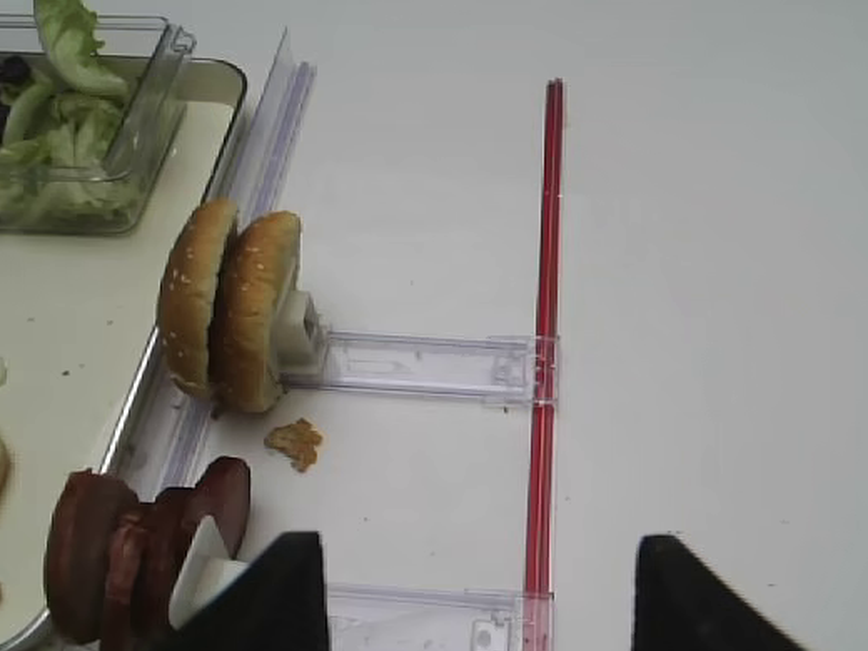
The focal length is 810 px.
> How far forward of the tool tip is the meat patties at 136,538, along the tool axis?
0.150 metres
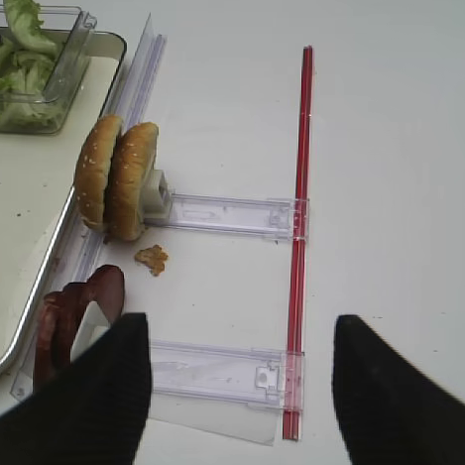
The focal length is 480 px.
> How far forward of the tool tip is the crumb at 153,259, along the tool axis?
0.241 metres
